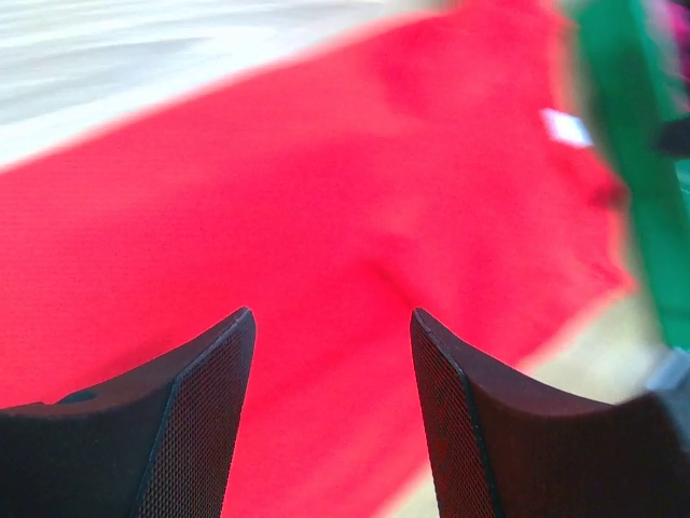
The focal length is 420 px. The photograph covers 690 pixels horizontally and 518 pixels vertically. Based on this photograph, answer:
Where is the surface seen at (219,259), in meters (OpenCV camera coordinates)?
(-0.062, -0.002, 0.205)

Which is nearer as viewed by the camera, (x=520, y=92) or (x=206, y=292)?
(x=206, y=292)

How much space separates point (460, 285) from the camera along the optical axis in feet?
0.93

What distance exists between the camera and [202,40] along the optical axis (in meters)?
0.20

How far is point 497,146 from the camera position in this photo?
1.001ft

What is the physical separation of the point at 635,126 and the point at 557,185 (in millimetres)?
94

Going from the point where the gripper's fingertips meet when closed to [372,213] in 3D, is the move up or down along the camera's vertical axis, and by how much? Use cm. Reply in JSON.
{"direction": "up", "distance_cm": 4.9}

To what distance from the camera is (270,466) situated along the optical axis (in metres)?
0.22

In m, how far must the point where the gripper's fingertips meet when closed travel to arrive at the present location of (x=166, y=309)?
0.09

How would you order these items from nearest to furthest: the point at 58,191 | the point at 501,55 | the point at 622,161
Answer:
the point at 58,191
the point at 501,55
the point at 622,161

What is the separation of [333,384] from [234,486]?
0.233 feet

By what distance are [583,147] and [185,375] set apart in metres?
0.38

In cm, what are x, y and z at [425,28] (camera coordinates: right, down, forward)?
(5.0, -15.3, 27.2)

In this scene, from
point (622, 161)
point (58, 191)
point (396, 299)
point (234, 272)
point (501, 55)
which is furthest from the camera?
point (622, 161)

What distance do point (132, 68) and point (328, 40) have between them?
4.20 inches

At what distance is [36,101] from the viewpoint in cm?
17.1

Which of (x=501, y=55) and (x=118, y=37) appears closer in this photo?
(x=118, y=37)

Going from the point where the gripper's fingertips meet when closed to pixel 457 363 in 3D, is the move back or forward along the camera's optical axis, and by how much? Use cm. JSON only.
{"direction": "back", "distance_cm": 5.6}

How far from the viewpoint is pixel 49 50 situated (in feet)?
0.57

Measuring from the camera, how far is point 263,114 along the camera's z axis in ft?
0.71

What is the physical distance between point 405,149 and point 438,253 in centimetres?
6.9

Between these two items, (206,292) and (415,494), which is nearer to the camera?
(206,292)

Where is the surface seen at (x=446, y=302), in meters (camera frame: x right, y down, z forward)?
(0.065, 0.025, 0.277)

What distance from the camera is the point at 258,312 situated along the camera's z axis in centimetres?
21.5

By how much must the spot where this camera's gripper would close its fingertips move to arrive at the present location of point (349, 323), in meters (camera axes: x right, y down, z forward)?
(0.008, 0.015, 0.092)

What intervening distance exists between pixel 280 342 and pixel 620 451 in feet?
0.63

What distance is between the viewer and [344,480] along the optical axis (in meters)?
0.24
